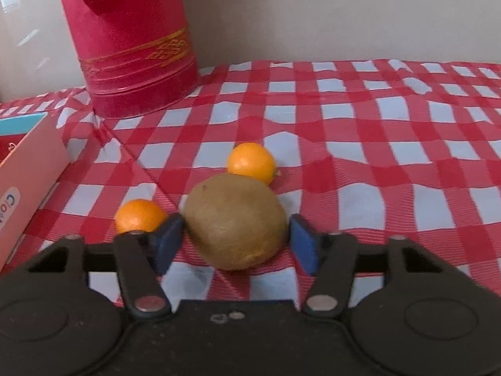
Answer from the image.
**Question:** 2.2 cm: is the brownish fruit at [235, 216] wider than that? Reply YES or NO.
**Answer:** YES

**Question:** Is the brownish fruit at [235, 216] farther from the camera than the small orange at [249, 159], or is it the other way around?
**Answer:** small orange

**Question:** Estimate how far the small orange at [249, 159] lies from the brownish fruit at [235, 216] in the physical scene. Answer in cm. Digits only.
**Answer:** 6.2

